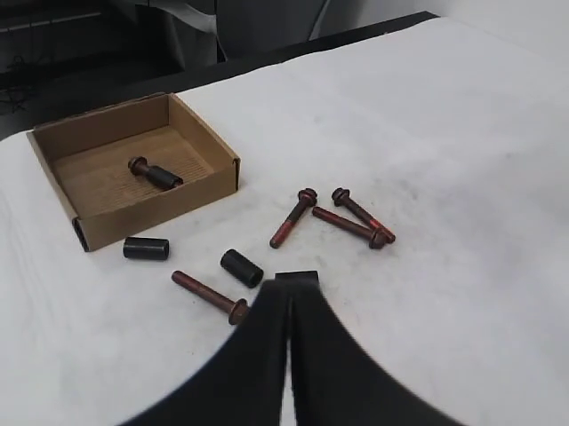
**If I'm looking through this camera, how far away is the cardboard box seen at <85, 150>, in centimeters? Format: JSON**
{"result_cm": 48}

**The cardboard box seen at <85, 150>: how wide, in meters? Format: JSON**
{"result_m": 0.15}

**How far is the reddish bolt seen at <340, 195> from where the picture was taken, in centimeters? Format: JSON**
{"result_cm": 42}

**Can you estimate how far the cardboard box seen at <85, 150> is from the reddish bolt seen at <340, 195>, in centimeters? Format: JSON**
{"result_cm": 28}

